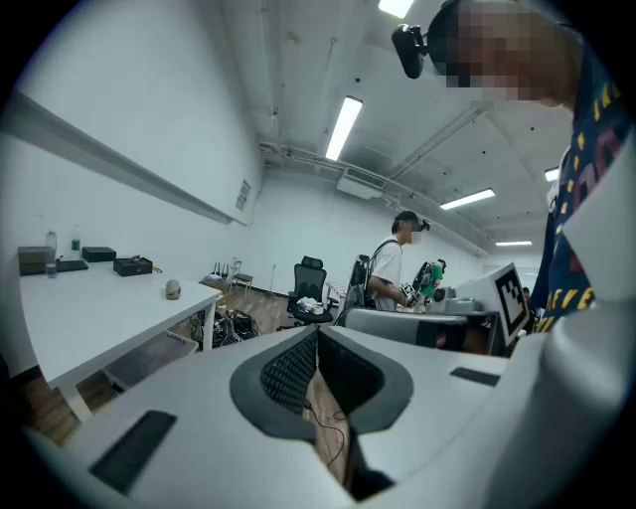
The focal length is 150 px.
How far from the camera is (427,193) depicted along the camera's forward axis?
330.9cm

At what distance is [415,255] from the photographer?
369.3cm

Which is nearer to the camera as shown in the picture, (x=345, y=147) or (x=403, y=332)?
(x=403, y=332)

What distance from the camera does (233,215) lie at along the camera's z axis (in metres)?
2.407

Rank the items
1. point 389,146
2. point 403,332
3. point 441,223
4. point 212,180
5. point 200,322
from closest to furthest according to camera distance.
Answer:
point 403,332, point 200,322, point 212,180, point 389,146, point 441,223

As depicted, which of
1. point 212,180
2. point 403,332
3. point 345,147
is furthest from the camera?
point 345,147

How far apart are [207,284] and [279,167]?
3.050 m

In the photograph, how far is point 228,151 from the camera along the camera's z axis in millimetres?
1655

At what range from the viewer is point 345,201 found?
139.61 inches

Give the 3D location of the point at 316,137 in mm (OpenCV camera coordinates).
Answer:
(-1, -2107, 2312)

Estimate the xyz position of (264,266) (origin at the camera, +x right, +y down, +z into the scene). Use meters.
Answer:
(-1.194, 0.322, 3.314)

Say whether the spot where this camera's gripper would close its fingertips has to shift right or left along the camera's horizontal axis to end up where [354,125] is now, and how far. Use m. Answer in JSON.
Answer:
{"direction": "right", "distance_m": 0.604}

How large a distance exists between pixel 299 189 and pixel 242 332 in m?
3.145

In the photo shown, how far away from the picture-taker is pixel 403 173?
2.832m

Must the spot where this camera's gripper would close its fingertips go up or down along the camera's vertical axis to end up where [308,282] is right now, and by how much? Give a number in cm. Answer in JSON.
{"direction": "down", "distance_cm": 38.8}

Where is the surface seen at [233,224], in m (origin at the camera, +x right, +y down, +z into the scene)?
(-1.640, -0.568, 2.670)

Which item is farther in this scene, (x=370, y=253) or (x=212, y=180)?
(x=370, y=253)

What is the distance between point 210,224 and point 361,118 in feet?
9.397

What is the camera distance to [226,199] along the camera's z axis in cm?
204.9

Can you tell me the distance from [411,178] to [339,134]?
7.783 feet

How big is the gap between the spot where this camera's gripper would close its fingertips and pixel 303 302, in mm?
1889

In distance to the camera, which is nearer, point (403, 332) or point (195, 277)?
point (403, 332)

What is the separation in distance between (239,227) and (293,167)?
1.907 m

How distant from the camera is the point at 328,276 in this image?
3498mm

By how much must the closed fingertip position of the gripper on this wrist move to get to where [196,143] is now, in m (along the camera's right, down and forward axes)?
(-1.249, -1.184, 0.959)

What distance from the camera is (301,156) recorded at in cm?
281.1

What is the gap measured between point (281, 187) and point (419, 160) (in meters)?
3.005
